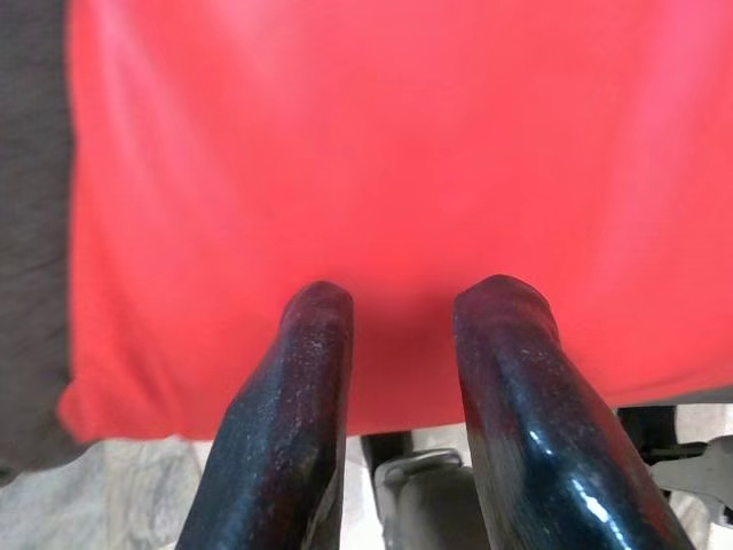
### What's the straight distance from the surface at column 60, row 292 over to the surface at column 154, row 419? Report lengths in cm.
5.3

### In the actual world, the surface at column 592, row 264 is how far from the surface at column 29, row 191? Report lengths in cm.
17.0

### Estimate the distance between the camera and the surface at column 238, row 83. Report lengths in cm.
11.2

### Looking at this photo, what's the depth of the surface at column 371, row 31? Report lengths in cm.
10.6

